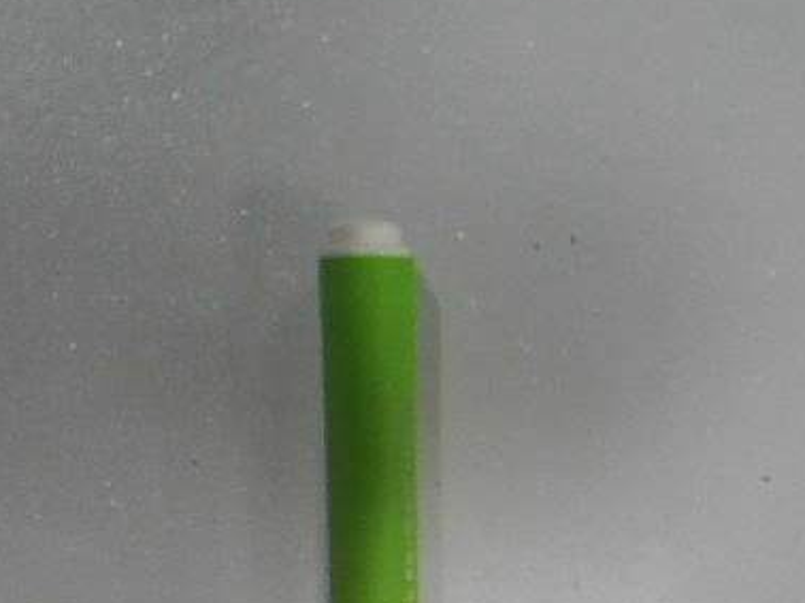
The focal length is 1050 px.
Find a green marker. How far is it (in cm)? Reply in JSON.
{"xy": [371, 275], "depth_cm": 16.3}
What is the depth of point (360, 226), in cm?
17.1
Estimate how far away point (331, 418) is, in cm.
17.0
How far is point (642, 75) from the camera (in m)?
0.177
